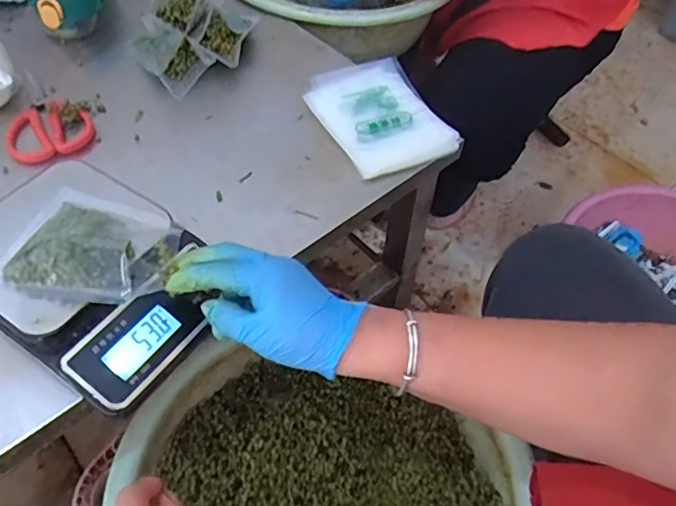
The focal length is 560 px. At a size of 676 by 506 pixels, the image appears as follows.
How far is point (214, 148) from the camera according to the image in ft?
1.967

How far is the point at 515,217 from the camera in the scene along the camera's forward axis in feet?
3.677

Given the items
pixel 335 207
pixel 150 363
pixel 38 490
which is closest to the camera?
pixel 150 363

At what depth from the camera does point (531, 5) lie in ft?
2.680

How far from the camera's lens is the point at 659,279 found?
1.042m

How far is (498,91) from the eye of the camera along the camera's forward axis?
3.004ft

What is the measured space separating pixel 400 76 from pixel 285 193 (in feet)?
0.679

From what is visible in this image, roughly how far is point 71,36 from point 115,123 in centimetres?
17.9

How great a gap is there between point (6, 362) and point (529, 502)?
1.516 ft

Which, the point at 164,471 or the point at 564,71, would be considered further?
the point at 564,71

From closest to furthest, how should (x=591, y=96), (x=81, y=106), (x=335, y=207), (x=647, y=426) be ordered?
(x=647, y=426) → (x=335, y=207) → (x=81, y=106) → (x=591, y=96)

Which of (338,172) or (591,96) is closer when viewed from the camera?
(338,172)

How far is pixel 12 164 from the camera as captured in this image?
58.4 cm

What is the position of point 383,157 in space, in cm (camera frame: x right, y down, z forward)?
(4.7, -9.8, 57.5)

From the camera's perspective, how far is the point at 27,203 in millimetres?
479

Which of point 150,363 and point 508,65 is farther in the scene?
point 508,65

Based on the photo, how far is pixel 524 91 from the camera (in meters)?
0.915

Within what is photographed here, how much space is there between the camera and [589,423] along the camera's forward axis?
341 millimetres

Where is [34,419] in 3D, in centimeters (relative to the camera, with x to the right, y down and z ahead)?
(-23.0, 12.6, 42.2)

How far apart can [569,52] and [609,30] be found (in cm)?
8.9

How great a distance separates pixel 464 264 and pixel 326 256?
26.2 centimetres

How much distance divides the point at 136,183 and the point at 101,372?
21.9cm

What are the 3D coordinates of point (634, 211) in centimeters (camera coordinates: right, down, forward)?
(55.0, -7.6, 103.3)
